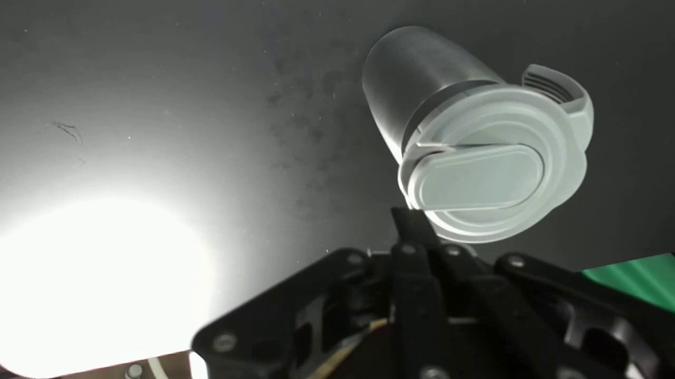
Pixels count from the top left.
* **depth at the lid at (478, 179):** 18.7 centimeters.
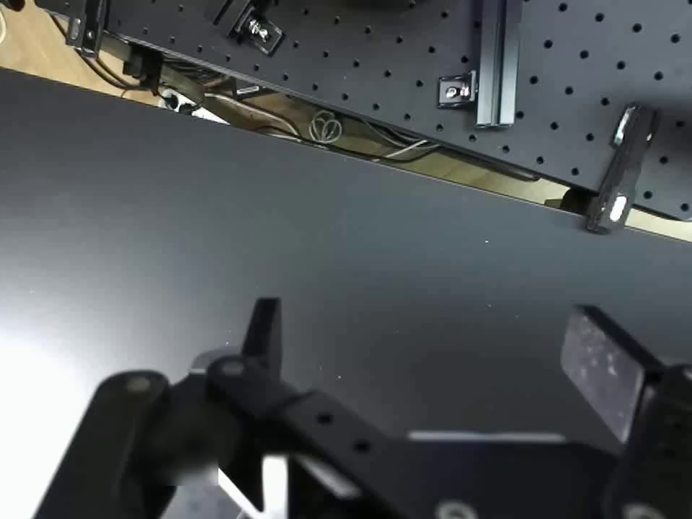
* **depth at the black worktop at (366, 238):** 50.5 centimeters.
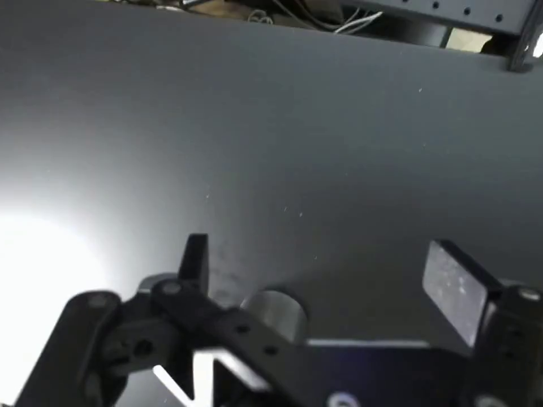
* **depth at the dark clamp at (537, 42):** 40.8 centimeters.
